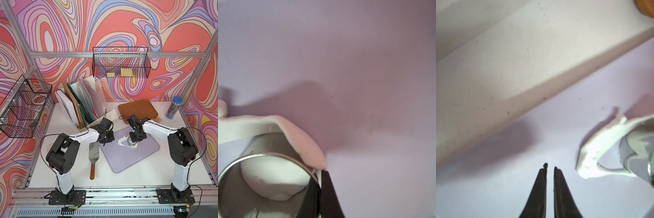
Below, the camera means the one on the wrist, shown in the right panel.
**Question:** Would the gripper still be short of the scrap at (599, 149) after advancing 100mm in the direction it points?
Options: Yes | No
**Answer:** No

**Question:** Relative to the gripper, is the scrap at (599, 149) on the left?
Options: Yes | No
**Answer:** No

